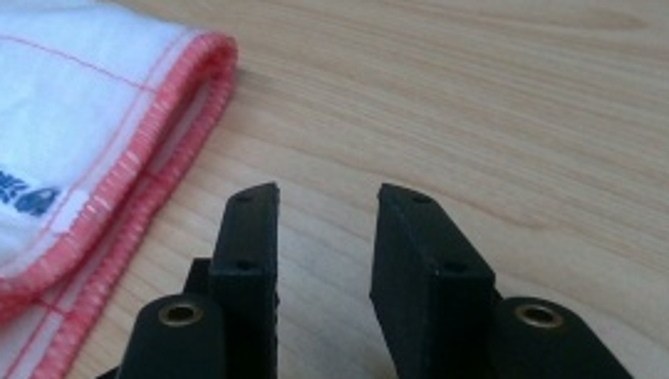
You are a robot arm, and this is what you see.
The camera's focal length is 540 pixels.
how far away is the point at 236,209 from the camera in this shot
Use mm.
Roughly 91 millimeters
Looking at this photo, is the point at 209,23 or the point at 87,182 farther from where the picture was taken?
The point at 209,23
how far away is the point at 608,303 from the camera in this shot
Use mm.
Roughly 131 millimeters
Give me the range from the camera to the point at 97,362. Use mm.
Roughly 123 millimeters
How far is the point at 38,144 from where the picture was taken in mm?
Roughly 139 millimeters
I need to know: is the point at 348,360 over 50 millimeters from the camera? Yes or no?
Yes
